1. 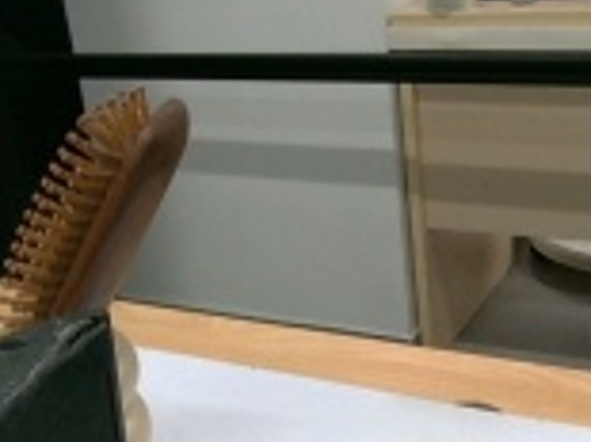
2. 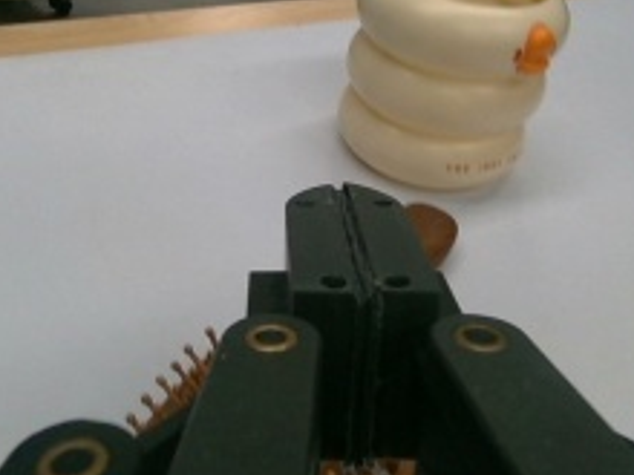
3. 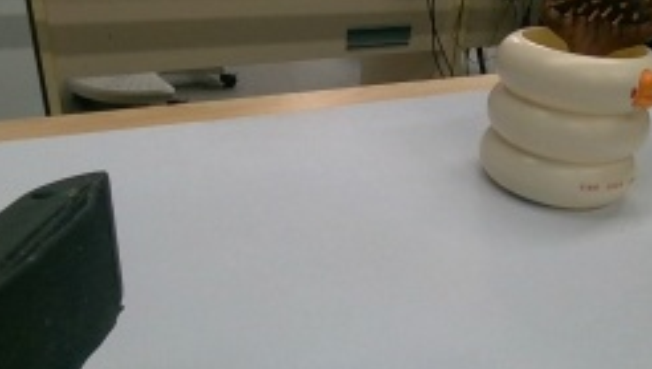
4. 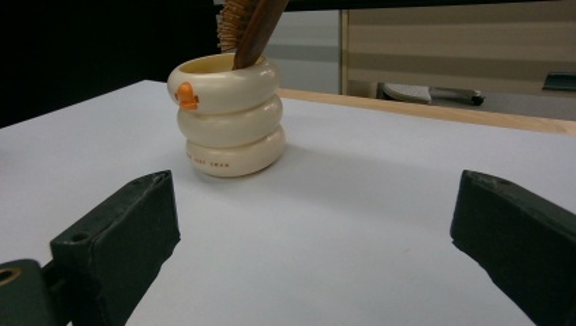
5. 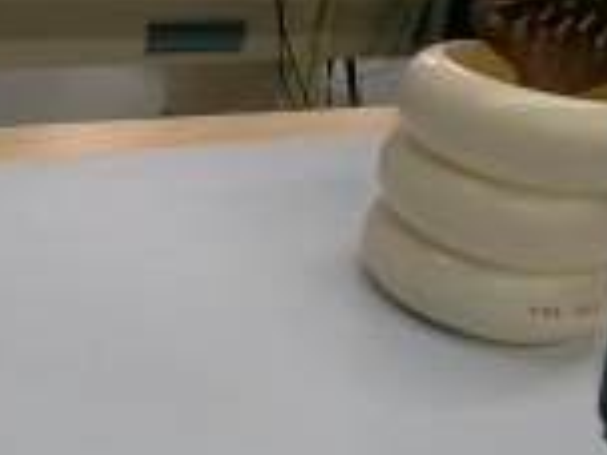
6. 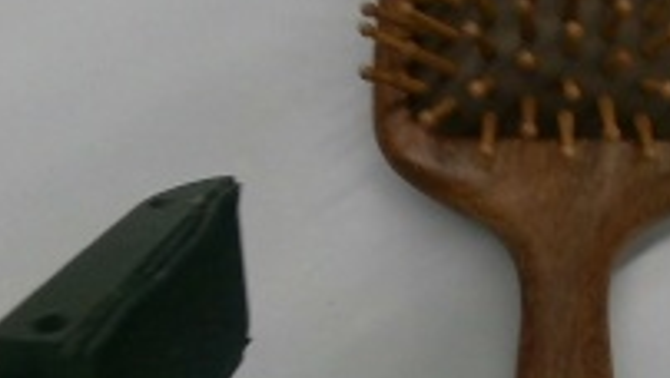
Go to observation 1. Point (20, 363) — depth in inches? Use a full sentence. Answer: The image puts point (20, 363) at a depth of 3.3in.
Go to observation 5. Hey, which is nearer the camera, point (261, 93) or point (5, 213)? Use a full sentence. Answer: Of the two, point (261, 93) and point (5, 213), the one nearest the camera is point (5, 213).
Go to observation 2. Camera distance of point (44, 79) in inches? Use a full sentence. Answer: The distance from the camera to point (44, 79) comes out to 14.6in.
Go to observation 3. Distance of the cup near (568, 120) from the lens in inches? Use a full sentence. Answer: The distance from the camera to the cup near (568, 120) comes out to 13.4in.
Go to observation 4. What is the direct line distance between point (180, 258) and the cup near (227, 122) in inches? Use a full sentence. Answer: The direct distance between point (180, 258) and the cup near (227, 122) works out to 4.5in.
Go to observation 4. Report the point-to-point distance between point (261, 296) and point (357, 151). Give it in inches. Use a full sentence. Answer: Point (357, 151) lies at a distance from point (261, 296) of about 7.3in.
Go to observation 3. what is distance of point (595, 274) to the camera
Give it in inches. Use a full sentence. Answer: The distance from the camera to point (595, 274) is 12.3in.
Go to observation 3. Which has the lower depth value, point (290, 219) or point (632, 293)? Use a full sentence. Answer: Measured from the camera, the closer of point (290, 219) and point (632, 293) is point (632, 293).
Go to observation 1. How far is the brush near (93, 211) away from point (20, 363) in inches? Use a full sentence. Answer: The 3D distance between the brush near (93, 211) and point (20, 363) comes to 10.4in.
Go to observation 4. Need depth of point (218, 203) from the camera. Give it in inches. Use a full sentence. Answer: The distance from the camera to point (218, 203) comes out to 10.0in.
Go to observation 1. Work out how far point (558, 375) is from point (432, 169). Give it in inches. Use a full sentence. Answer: distance from point (558, 375) to point (432, 169) is roughly 43.2in
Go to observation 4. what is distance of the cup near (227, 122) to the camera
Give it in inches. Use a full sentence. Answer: The image puts the cup near (227, 122) at a depth of 9.9in.
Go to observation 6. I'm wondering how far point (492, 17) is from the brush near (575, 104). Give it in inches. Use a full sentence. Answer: The distance from the brush near (575, 104) to point (492, 17) is 1.0in.
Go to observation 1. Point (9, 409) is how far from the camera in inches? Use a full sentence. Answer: Point (9, 409) appears at a camera distance of 3.0in.
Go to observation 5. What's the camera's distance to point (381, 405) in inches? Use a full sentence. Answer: Point (381, 405) sits 12.3in from the camera.
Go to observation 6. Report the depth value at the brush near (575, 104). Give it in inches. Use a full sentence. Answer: Judging by eye, the brush near (575, 104) is 5.5in from the camera.
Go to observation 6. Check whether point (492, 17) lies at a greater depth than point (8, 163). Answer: no
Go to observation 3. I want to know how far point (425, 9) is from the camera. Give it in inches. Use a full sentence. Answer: Point (425, 9) has a depth from the camera of 66.0in.
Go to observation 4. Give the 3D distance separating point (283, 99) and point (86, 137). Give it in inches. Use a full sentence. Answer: The segment joining point (283, 99) and point (86, 137) has a length of 11.1in.
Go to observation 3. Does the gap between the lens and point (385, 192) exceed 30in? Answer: no
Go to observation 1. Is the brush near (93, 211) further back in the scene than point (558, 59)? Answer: no
